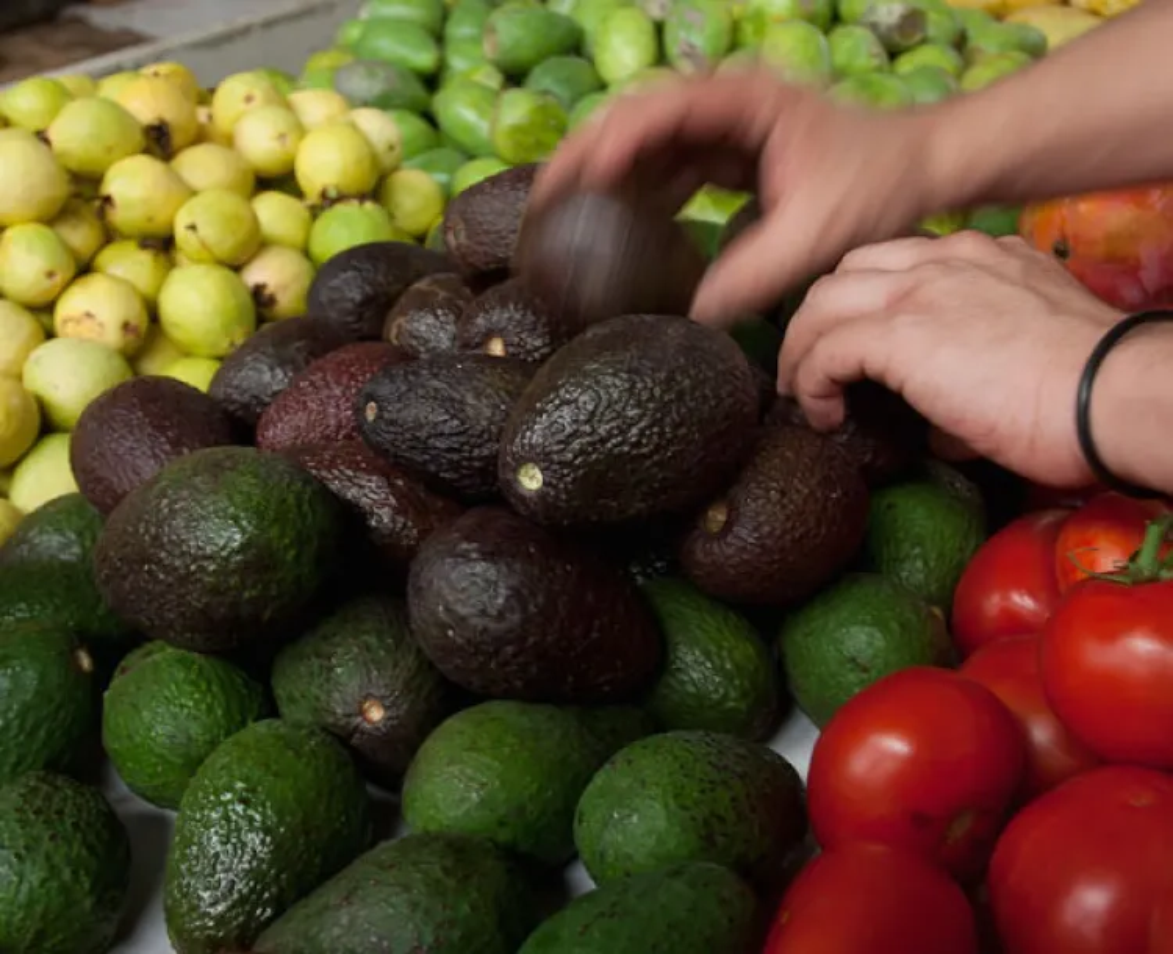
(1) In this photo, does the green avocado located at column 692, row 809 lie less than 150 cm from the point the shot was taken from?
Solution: yes
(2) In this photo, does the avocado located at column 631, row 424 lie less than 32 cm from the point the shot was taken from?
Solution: no
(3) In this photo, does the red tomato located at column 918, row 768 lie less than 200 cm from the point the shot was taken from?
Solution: yes
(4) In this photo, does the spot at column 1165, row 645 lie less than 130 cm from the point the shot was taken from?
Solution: yes
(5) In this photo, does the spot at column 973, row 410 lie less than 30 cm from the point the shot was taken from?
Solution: no
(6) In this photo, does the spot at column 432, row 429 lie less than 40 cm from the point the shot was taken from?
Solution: no
